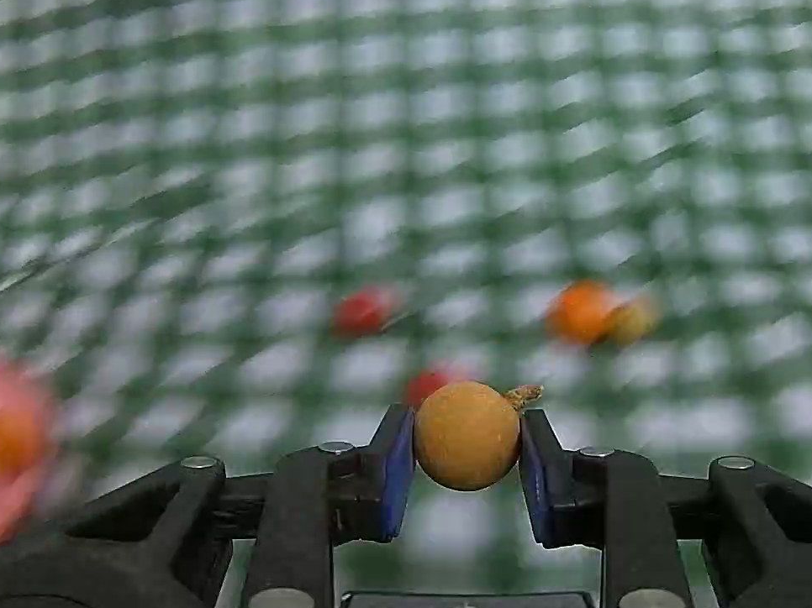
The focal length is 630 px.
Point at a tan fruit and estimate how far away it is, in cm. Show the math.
Pixel: (467, 427)
Edges: (471, 490), (479, 383)
Apparent size = sqrt((479 - 471)^2 + (490 - 383)^2) = 107 px
Physical size ≈ 2.4 cm
Depth = focal length * physical size / apparent size = 630 * 2.4 / 107 = 14.1 cm
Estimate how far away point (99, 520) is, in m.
0.07
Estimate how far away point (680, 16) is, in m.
0.56
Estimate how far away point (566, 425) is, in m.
0.33
